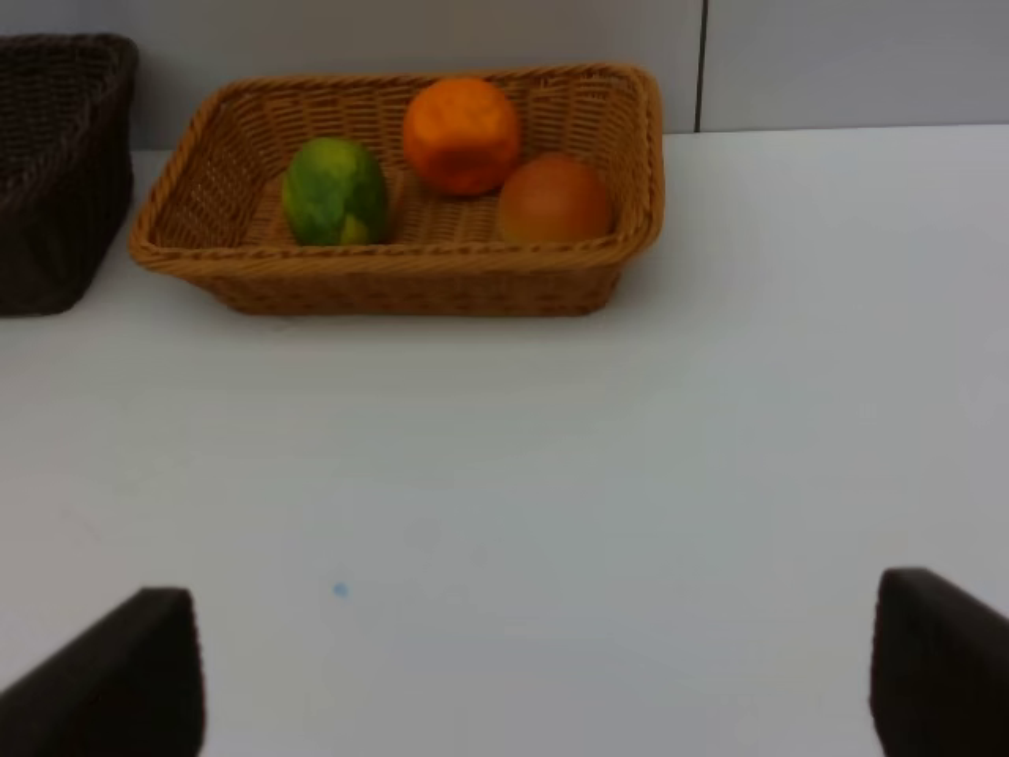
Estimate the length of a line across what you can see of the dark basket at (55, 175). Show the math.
True size ≈ 16.9 cm
Opposite edges: (69, 35), (69, 308)
Apparent size = 308 - 35 = 273 px
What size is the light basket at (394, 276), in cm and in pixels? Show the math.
True size ≈ 28.7 cm
Opposite edges: (152, 190), (664, 190)
Apparent size = 664 - 152 = 512 px
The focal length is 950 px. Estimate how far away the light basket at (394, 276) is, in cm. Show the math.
Depth = focal length × true size / apparent size = 950 × 28.7 / 512 = 53.3 cm
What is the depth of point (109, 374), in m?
0.535
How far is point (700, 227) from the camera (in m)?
0.587
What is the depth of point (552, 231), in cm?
52.7
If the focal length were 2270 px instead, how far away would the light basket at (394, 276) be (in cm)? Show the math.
Depth = focal length × true size / apparent size = 2270 × 28.7 / 512 = 127.2 cm
